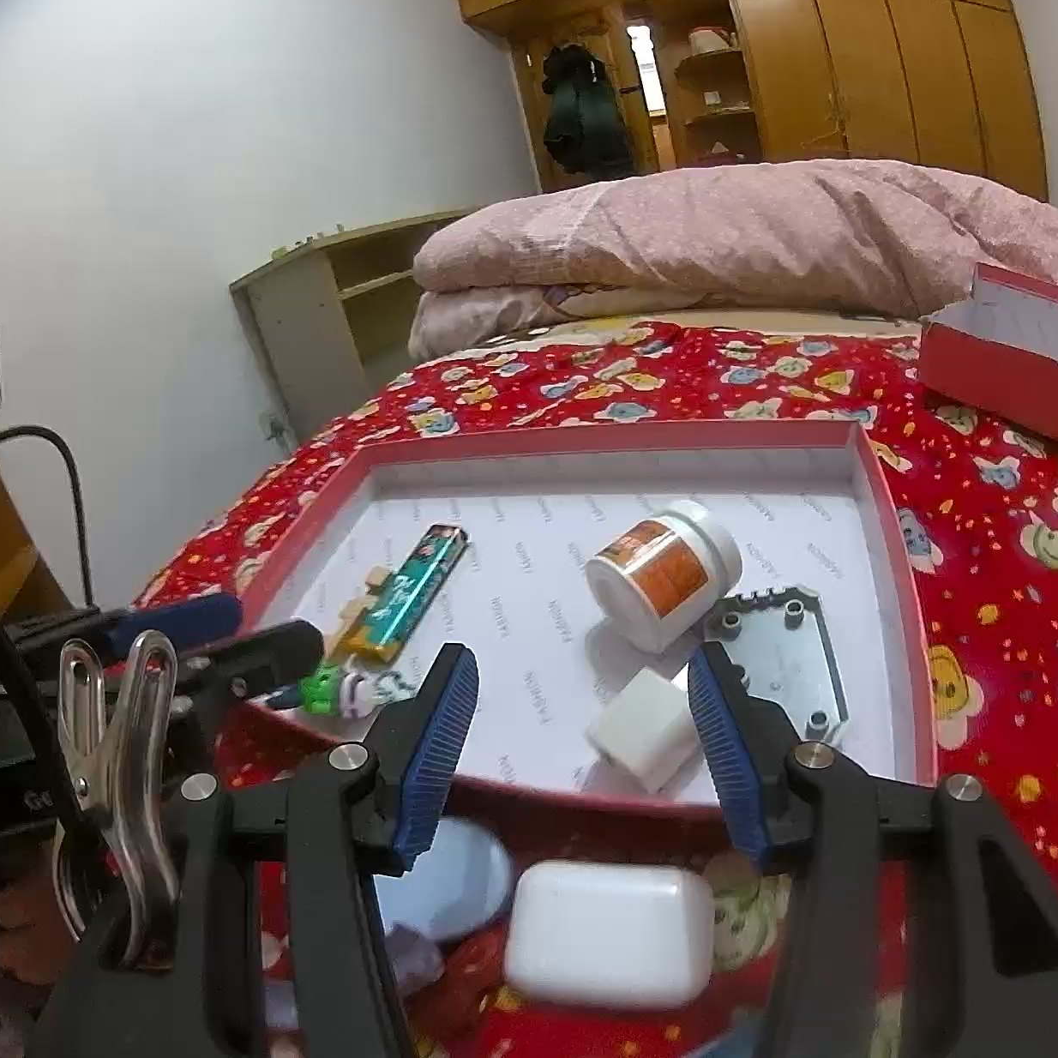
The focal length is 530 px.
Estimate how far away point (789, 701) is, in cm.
15.7
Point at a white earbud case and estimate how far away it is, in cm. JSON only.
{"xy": [610, 934], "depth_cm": 10.4}
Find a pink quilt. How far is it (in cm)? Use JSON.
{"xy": [755, 227], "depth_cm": 60.1}
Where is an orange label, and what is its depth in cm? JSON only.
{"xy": [657, 574], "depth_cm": 16.9}
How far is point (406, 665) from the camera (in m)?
0.207
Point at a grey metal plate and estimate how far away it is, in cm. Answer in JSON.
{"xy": [790, 660], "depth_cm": 16.9}
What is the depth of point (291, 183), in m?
1.277
